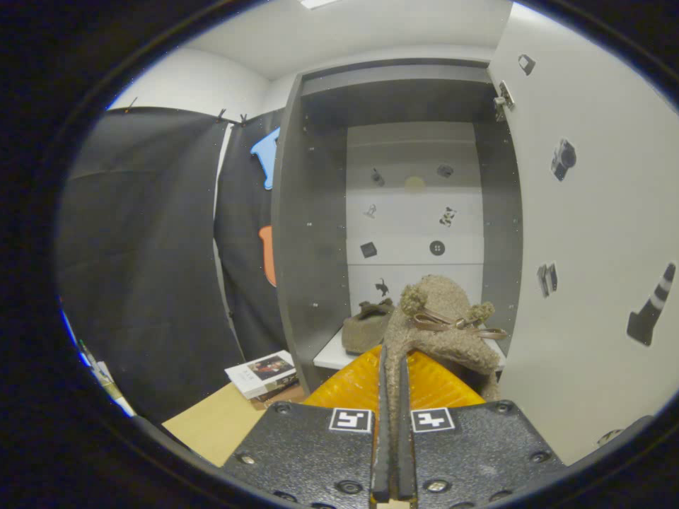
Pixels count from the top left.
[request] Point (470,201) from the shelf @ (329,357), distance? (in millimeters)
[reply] About 510 millimetres.
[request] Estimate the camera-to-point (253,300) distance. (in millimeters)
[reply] About 972 millimetres.
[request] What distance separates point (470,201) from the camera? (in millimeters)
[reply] About 472 millimetres.
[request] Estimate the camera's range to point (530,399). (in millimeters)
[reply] About 136 millimetres.
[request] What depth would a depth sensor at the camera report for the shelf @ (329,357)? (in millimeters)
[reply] About 388 millimetres.
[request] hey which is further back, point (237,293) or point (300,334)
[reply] Point (237,293).
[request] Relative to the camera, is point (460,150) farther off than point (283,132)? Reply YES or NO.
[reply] YES.
